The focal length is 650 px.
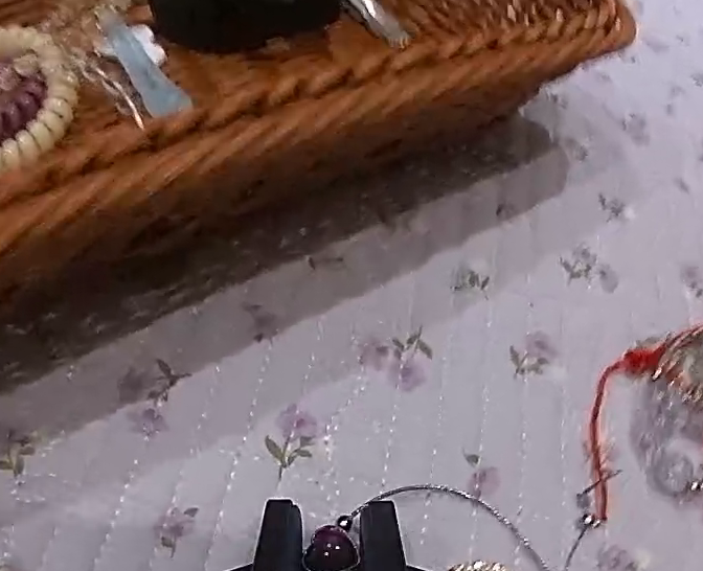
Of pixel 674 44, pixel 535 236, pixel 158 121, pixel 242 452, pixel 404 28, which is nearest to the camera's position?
pixel 158 121

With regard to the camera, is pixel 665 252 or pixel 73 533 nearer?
pixel 73 533

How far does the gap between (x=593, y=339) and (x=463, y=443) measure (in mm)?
53

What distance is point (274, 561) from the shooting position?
95mm

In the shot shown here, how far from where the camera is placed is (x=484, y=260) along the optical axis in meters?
0.188

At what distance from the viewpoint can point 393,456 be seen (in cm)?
14.4

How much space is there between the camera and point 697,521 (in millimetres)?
139

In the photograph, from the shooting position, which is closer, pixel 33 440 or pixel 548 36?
pixel 33 440

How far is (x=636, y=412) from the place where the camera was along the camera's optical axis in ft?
0.521

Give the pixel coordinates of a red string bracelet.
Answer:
(695, 412)

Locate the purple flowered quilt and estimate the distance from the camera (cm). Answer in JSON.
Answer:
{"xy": [36, 475], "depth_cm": 12.8}

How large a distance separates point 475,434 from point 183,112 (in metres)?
0.098

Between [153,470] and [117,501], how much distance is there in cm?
1.1

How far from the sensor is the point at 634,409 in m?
0.159

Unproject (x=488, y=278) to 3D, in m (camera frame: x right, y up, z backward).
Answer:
(0.039, 0.002, -0.184)

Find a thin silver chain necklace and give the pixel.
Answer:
[485, 506]

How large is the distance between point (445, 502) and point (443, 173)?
11.4 cm

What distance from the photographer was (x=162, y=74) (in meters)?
0.191

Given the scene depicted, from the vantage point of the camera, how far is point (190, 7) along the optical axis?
0.199 metres

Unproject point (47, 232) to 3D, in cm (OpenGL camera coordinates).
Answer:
(-5.3, 1.0, -10.4)

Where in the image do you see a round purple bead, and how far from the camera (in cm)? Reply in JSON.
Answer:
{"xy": [331, 555], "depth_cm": 11.9}
